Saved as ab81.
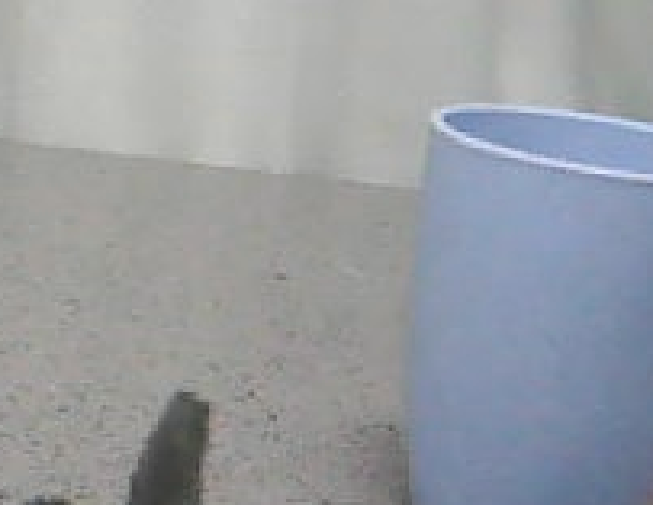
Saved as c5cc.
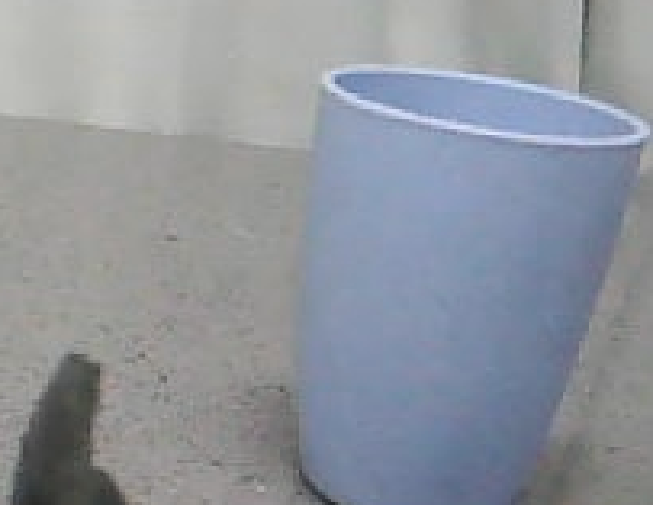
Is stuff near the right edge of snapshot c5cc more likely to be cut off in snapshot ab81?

yes

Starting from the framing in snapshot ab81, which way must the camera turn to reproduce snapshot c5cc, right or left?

right

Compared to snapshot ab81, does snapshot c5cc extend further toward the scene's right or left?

right

